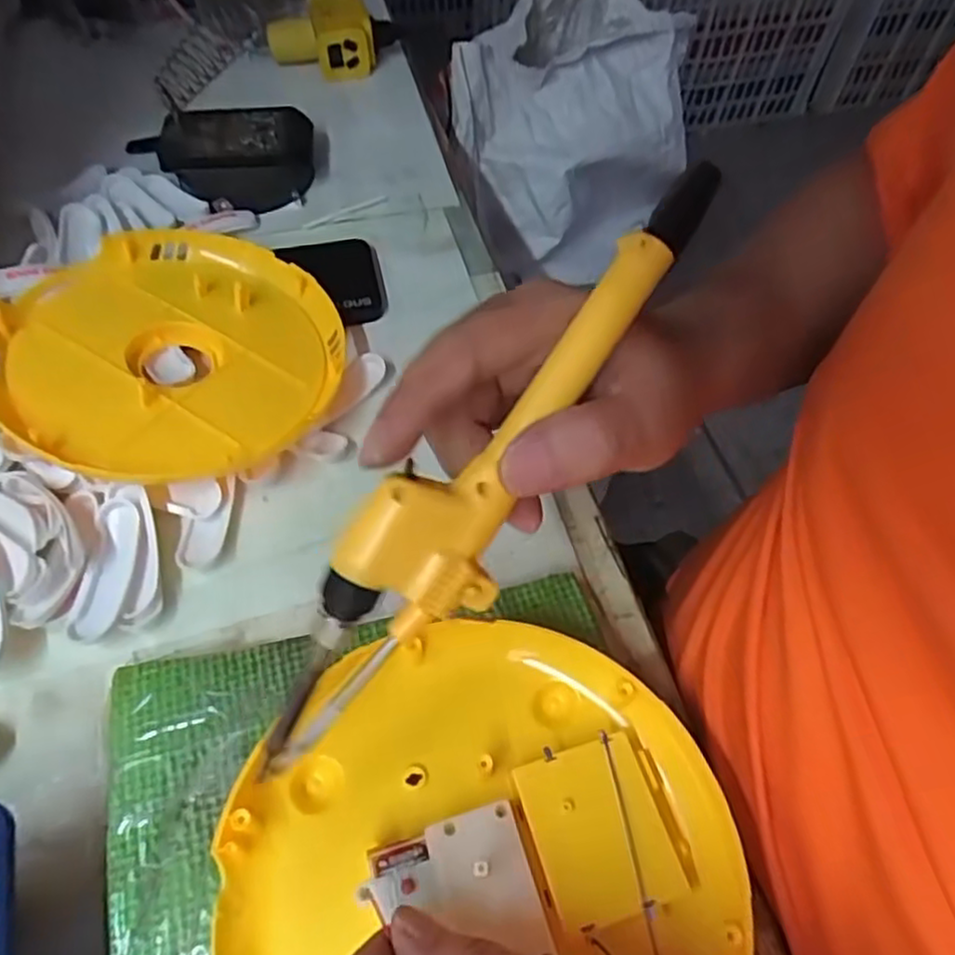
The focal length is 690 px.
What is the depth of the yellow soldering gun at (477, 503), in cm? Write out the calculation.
Edges: (712, 164), (265, 773)
Actual size ≈ 23.7 cm
Size in the image = √((712 − 265)² + (773 − 164)²) = 755 px
Distance = focal length × actual size / size in the image = 690 × 23.7 / 755 = 21.7 cm
